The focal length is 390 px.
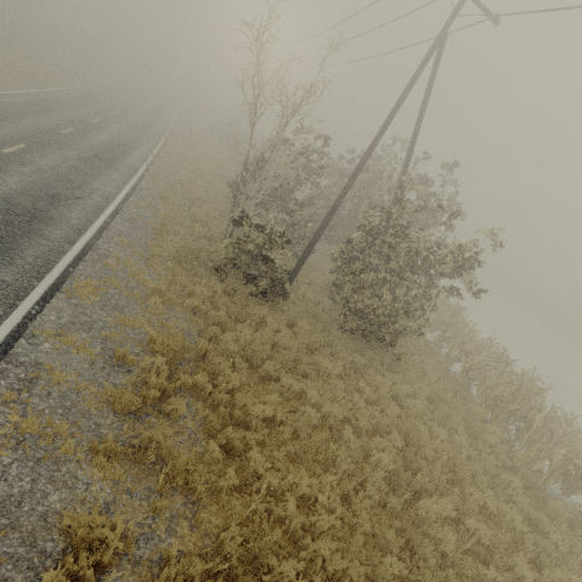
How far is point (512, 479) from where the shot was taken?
32.3ft

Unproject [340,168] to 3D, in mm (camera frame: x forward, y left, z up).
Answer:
(22213, -2990, 7178)

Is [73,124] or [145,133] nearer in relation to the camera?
[73,124]

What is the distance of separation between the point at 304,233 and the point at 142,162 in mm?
10351

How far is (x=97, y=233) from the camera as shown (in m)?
12.2

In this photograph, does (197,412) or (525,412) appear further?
(525,412)

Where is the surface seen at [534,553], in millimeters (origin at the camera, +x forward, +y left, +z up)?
(7988, -5173, -5552)

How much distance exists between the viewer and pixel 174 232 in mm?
15084

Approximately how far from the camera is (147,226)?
578 inches

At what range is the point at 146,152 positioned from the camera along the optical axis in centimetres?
2395

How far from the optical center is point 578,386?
82.8 ft

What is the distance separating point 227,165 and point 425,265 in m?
23.8

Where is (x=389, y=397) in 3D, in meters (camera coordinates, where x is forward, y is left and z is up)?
(11.72, -3.04, -3.24)

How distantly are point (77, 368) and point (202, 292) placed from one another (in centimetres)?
506

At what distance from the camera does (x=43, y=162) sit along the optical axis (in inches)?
581

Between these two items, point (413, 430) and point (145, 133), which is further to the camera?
point (145, 133)

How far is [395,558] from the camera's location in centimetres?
667

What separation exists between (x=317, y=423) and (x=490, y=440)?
6.07 m

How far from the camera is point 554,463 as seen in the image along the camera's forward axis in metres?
10.5

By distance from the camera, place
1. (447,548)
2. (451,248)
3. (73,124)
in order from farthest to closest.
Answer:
(73,124)
(451,248)
(447,548)

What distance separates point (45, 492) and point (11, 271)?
5.19 metres

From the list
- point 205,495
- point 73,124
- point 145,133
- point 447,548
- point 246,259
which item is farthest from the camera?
point 145,133

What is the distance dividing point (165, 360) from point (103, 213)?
24.2 ft
